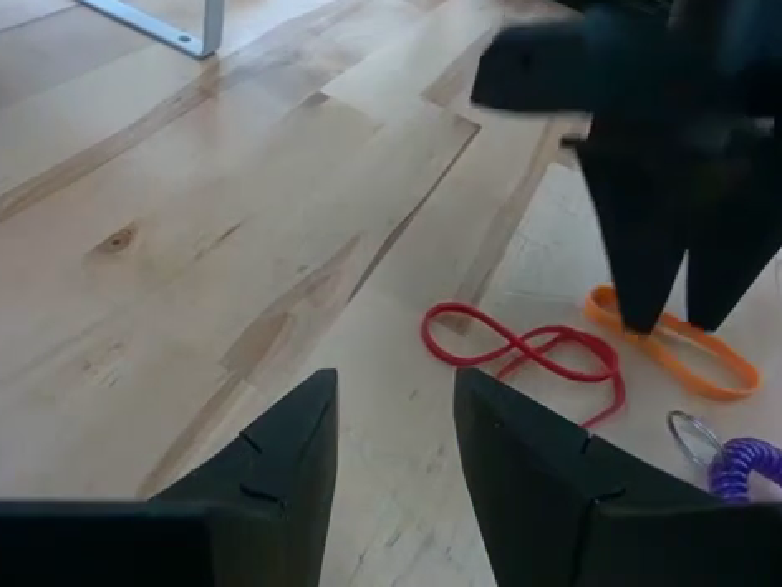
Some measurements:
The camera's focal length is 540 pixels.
Q: Suppose the camera faces due south. Is the purple coil at (749, 455) on the west or east side of the orange strip at (602, 304)?
(A) west
(B) east
A: A
Q: Once the picture is rotated 180 degrees, which would have the larger top-origin y pixel value, the purple coil at (749, 455) or the orange strip at (602, 304)?
(A) the purple coil
(B) the orange strip
A: B
Q: From the camera's view, does putting your hand on the right side of the orange strip at (602, 304) and pushing move the orange strip at (602, 304) toward the purple coil at (749, 455)?
(A) no
(B) yes
A: A
